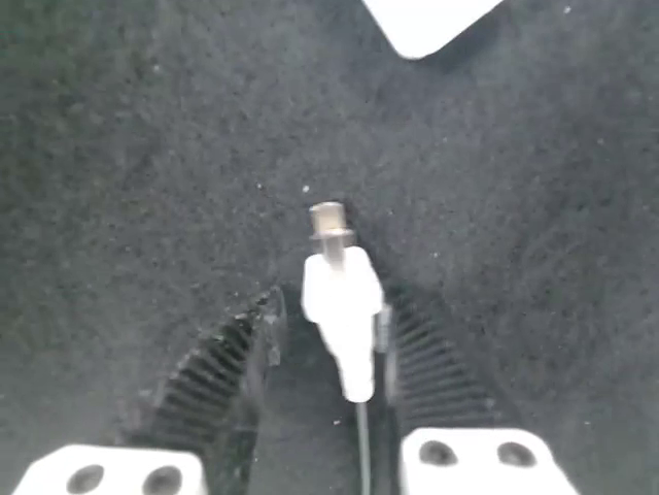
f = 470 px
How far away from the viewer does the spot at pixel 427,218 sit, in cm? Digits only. 11.5
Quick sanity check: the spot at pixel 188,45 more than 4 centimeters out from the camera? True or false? True.
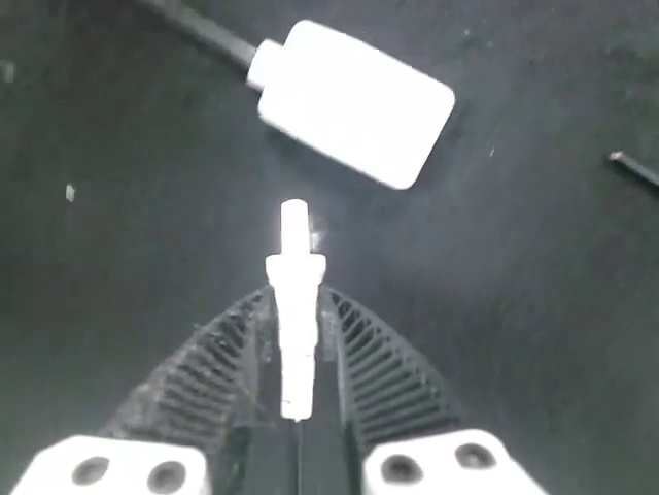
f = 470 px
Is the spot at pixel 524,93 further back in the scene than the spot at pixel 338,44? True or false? True.
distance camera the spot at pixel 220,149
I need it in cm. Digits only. 14.7
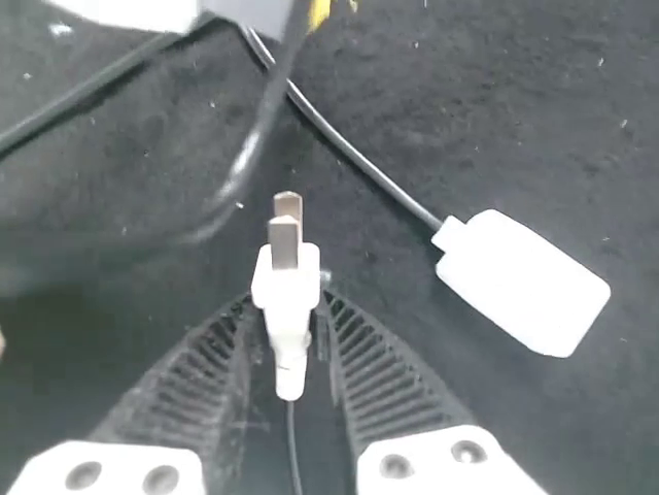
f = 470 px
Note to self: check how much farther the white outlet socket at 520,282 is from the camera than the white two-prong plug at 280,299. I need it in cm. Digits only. 3.6
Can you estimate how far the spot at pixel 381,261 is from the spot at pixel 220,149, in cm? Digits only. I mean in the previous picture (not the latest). 6.3
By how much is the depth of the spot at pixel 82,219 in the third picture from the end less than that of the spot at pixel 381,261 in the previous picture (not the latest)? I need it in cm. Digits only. 4.5
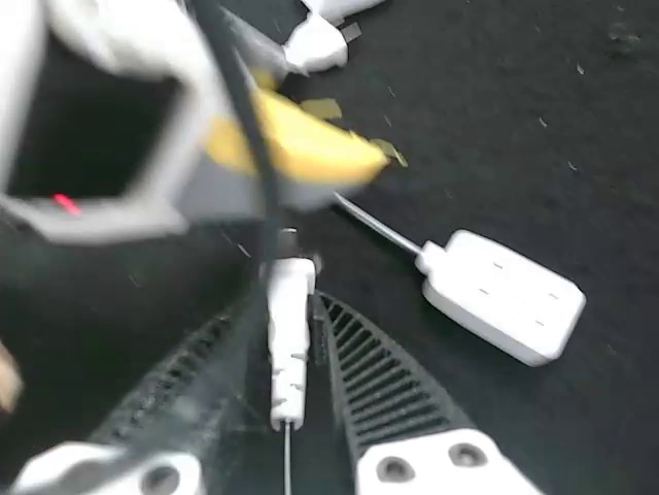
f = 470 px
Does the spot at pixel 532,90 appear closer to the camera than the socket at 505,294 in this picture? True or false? False.
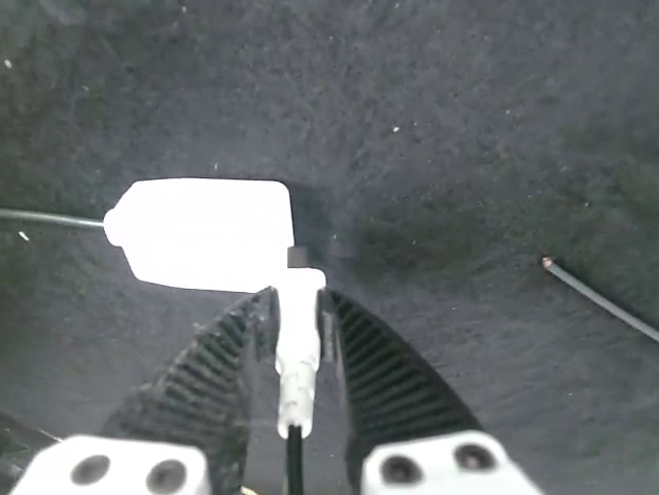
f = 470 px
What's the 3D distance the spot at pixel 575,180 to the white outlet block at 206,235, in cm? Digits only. 10.7
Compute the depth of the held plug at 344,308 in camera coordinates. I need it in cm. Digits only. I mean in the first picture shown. 11.0
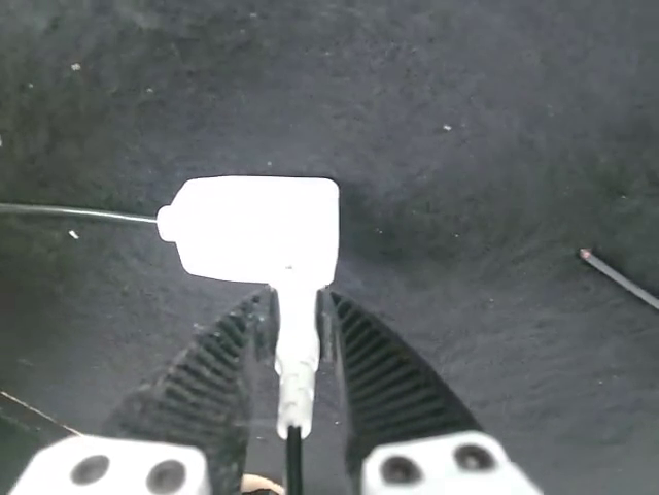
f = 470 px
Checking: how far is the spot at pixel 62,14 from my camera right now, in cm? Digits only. 12.4
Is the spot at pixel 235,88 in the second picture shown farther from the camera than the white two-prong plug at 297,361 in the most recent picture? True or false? True.
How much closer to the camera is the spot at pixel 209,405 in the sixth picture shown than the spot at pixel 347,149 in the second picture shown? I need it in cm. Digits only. 4.2
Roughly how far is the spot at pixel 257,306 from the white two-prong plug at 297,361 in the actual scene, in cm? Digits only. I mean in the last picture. 1.7
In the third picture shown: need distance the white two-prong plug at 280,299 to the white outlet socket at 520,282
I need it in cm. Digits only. 8.3
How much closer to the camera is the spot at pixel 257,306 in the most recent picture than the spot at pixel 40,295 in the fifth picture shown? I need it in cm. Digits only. 5.9
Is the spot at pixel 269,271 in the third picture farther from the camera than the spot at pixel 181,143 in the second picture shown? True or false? False.
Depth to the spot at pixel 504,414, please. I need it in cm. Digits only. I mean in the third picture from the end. 16.8
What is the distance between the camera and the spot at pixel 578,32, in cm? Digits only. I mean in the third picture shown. 18.6
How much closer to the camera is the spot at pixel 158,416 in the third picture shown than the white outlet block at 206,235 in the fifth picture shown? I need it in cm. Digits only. 6.1
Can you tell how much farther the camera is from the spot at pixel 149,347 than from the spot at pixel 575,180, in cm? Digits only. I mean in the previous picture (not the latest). 6.4
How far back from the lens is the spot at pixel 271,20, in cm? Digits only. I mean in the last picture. 12.0
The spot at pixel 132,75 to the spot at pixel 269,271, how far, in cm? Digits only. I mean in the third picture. 10.7
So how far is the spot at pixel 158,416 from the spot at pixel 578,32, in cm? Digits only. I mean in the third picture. 20.1
